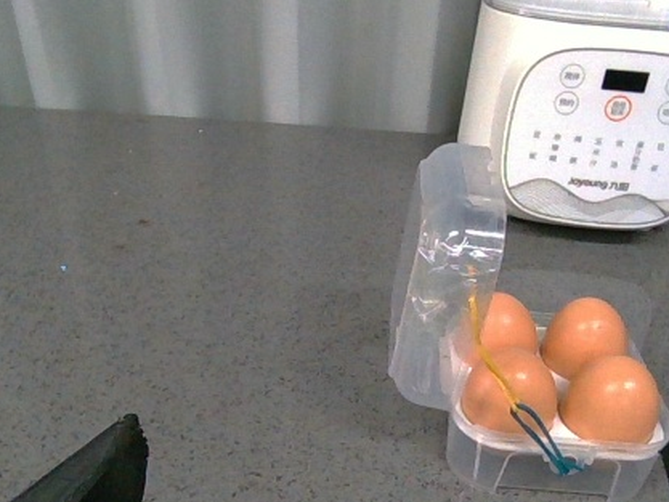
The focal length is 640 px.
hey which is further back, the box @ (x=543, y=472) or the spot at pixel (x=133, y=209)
The spot at pixel (x=133, y=209)

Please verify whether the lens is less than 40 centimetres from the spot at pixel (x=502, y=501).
Yes

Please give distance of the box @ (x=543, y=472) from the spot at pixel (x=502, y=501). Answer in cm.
2.3 centimetres

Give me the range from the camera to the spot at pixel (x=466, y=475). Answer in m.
0.289 metres

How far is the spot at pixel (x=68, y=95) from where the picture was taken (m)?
0.792 metres

